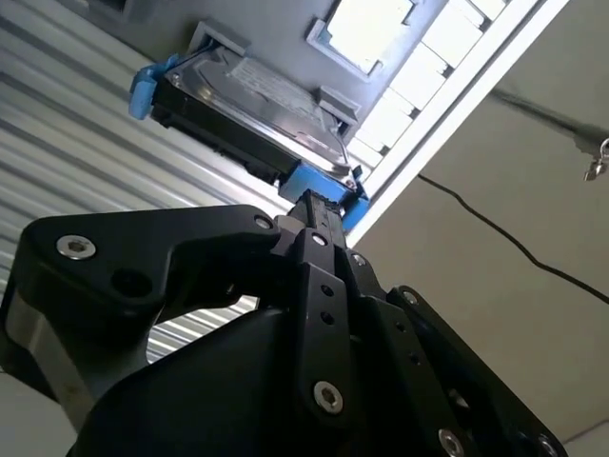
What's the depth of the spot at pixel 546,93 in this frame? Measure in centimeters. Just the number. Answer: 104.9
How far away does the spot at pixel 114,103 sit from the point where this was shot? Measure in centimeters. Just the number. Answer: 30.7
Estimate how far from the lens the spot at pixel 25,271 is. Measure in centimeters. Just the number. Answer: 6.4
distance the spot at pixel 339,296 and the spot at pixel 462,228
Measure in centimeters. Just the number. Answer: 137.2
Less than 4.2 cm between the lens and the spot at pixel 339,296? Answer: No.
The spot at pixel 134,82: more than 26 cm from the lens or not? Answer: No.
